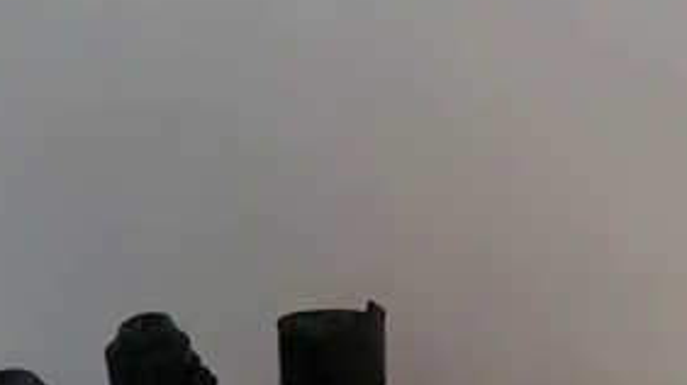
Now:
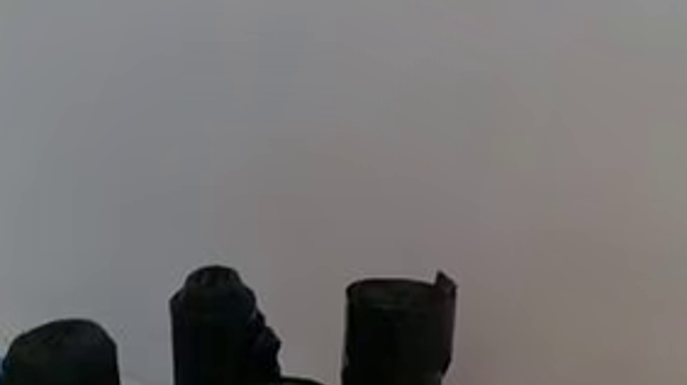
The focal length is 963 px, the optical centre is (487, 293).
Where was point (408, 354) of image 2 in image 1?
[341, 377]
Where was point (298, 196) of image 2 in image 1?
[229, 245]
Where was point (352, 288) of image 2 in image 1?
[282, 321]
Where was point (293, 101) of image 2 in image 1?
[216, 153]
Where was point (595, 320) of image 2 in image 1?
[527, 335]
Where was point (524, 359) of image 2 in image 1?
[463, 382]
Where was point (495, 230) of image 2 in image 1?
[422, 258]
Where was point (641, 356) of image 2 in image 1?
[575, 366]
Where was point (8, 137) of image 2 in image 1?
out of view
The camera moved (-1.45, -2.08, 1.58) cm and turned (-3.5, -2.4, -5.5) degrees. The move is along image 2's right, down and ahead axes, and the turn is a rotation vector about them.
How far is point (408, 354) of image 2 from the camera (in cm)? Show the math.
In image 1: (341, 377)
Lens distortion: small
With the camera's turn undone = (341, 377) rotated by (3.5, 2.4, 5.5) degrees = (378, 305)
Shift in y = 305 - 354 = -49 px
Pixels from centre = 305 - 293 = 12 px
Depth = (focal length · move down - pixels from centre · move ahead) / shift = (963 · (-2.08) - 12 · 1.58) / (-49) = (-2003.04 - 18.96) / (-49) = -2022 / (-49) = 41.3 cm
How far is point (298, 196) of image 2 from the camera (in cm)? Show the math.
In image 1: (229, 245)
Lens distortion: small
With the camera's turn undone = (229, 245) rotated by (3.5, 2.4, 5.5) degrees = (279, 164)
Shift in y = 164 - 196 = -32 px
Pixels from centre = 164 - 293 = -129 px
Depth = (focal length · move down - pixels from centre · move ahead) / shift = (963 · (-2.08) - (-129) · 1.58) / (-32) = (-2003.04 - (-203.82)) / (-32) = -1799.22 / (-32) = 56.2 cm
